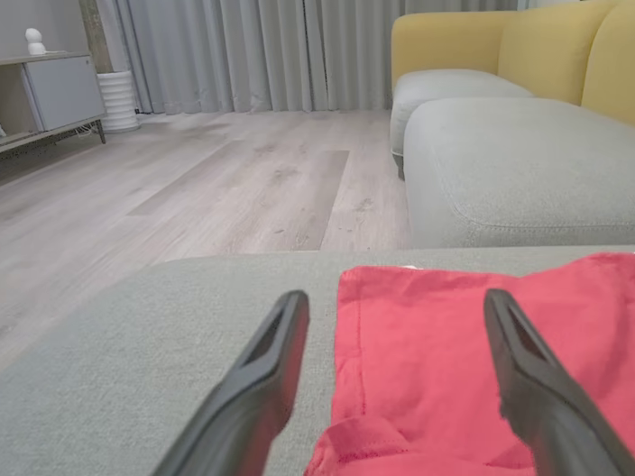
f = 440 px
Q: What depth would a depth sensor at the camera report for the floor located at <88, 197>? Reply in plain English.
A: 1.90 meters.
Q: Please verify whether the lens is less than 7 meters from the curtains located at <271, 10>. Write 1 for yes and 0 for no.
A: 1
Q: What's the z-distance of the surface at <507, 372> from the camera? Reply in plain English.
A: I'd estimate 0.08 meters.
